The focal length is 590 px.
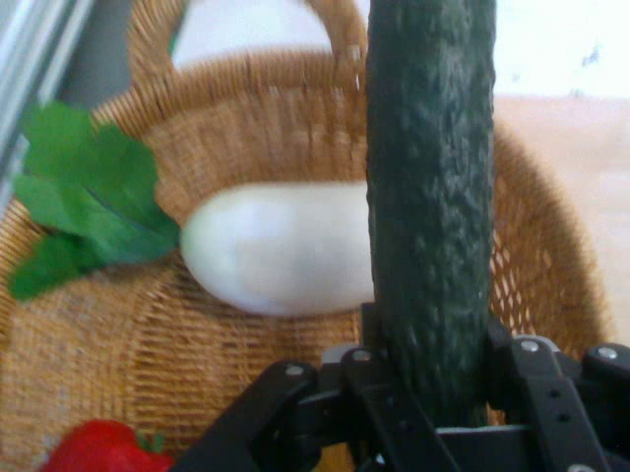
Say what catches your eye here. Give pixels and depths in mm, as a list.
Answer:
- basket (245, 148): 320 mm
- cucumber (430, 197): 132 mm
- white radish (280, 246): 259 mm

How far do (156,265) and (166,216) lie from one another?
0.036 m

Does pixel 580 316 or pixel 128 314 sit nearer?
pixel 580 316

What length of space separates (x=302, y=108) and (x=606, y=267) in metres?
0.174

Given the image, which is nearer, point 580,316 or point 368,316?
point 368,316

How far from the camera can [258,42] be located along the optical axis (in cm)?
37.0

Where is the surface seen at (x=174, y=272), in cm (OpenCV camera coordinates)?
(-7.5, 2.0, 31.6)

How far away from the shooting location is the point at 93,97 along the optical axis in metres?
0.366

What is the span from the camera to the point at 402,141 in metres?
0.132

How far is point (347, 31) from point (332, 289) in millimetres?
114

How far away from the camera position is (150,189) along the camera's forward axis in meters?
0.285

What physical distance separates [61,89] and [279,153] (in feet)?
0.495

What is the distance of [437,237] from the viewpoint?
0.133 metres

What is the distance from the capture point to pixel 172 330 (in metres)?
0.308

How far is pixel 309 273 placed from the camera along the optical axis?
0.262 metres

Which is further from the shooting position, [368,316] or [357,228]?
[357,228]

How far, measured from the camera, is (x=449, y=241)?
0.134 meters

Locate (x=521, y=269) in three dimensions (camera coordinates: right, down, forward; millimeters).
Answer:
(93, 16, 270)
